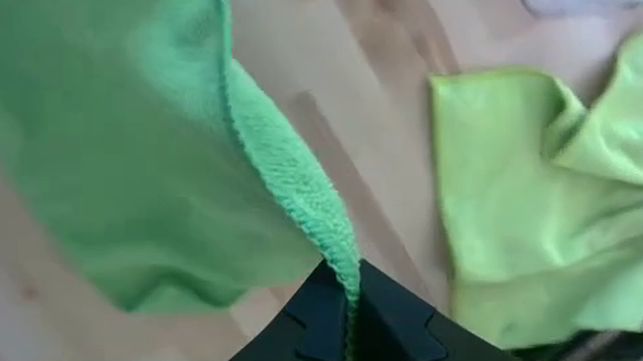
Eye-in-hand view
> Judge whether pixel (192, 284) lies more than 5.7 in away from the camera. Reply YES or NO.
YES
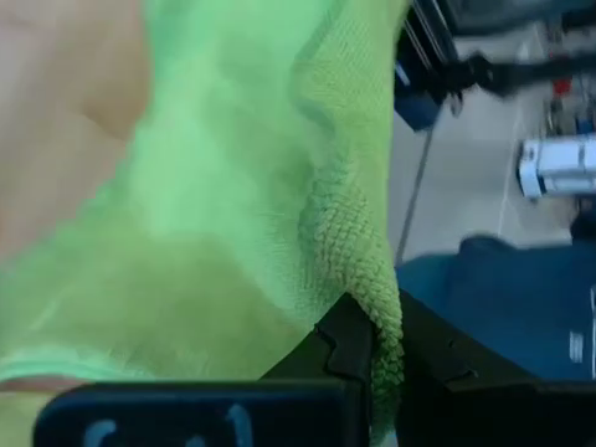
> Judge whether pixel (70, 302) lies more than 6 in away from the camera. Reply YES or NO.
YES
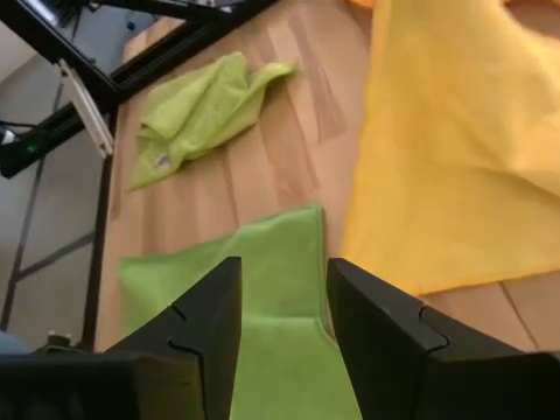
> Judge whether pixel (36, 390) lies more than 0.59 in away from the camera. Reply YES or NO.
YES
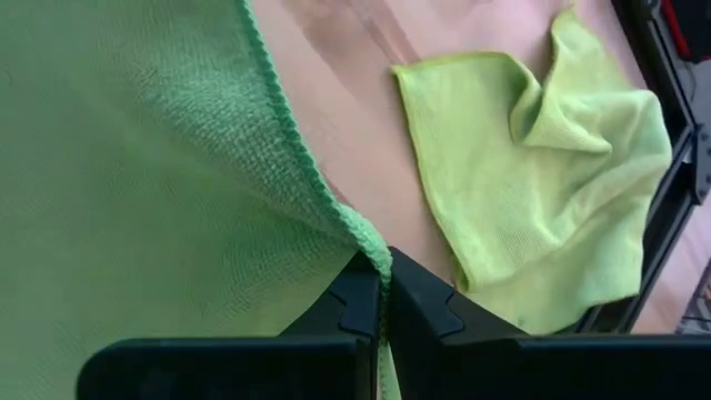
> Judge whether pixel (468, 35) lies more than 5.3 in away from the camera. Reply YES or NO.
YES
